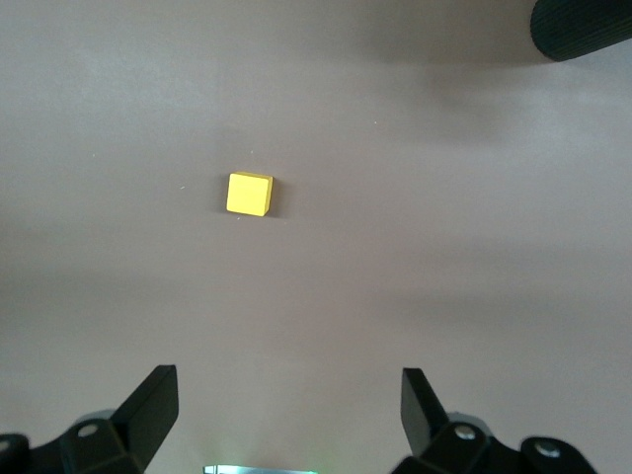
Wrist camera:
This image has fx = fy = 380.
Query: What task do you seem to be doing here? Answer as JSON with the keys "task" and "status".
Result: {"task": "probably picking up the yellow block", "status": "the block is not yet grasped"}
Query: Please tell me the depth of the point located at (249, 194) as seen from the camera. A rough figure will do.
Result: 49 centimetres
Query: Between the point located at (249, 194) and the surface at (467, 362), what's the distance? A rough figure will do.
Result: 42 centimetres
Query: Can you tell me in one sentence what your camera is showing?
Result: A small yellow block sits on a plain grey surface, with two black gripper fingers at the bottom of the view, a dark ribbed object in the top right corner and a shiny, pale teal edge at the bottom.
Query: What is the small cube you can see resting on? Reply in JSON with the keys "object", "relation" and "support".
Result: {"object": "yellow block", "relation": "on", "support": "grey surface"}
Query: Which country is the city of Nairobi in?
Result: Nairobi is in Kenya.
